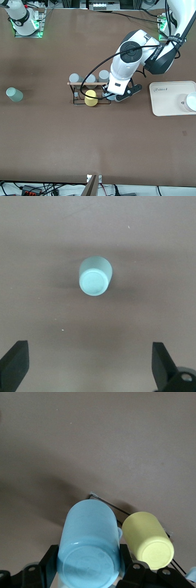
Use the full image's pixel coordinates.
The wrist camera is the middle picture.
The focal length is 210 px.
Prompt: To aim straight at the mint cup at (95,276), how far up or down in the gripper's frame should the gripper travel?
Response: 0.8 inches up

